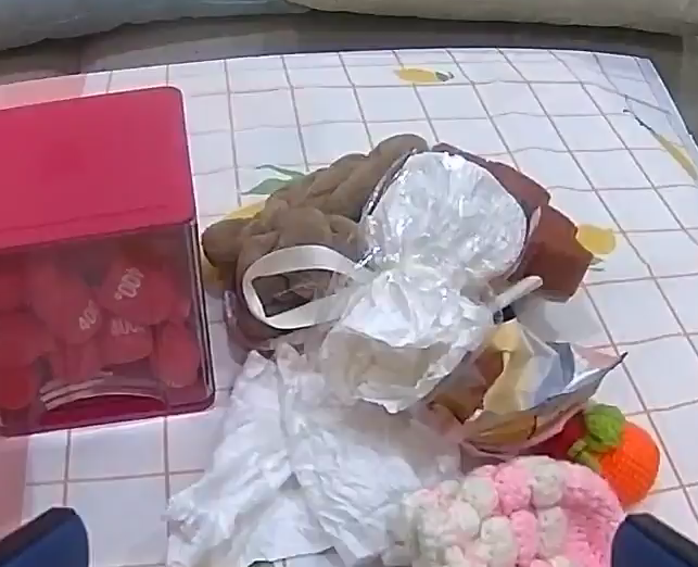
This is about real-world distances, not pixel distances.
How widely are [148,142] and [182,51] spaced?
39.9cm

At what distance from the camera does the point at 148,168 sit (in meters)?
0.34

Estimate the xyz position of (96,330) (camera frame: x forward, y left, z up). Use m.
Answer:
(0.352, 0.113, -0.020)

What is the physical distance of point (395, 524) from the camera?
318 millimetres

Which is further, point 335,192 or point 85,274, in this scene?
point 335,192

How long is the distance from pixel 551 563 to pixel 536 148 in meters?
0.35

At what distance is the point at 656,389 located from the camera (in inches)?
16.24

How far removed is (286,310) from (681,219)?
0.32m

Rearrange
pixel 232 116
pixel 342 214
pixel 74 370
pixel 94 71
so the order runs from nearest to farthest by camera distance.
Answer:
pixel 74 370 < pixel 342 214 < pixel 232 116 < pixel 94 71

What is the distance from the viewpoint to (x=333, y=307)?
0.34 m

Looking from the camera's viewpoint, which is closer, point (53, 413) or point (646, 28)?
point (53, 413)

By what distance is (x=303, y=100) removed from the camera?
0.62 meters

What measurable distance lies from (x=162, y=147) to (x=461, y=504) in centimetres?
20.1

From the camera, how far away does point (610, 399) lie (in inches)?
16.02

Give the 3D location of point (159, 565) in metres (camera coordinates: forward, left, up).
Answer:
(0.330, 0.083, -0.121)

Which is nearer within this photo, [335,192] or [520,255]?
[520,255]

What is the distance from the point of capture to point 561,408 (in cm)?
34.2

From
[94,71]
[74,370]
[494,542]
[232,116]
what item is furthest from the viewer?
[94,71]

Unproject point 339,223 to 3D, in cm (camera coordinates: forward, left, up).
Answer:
(39.3, 0.5, 2.9)

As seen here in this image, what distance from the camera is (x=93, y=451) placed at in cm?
37.2

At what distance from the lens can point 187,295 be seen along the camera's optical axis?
0.35 m

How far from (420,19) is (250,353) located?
0.45m

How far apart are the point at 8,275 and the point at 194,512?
0.13 m
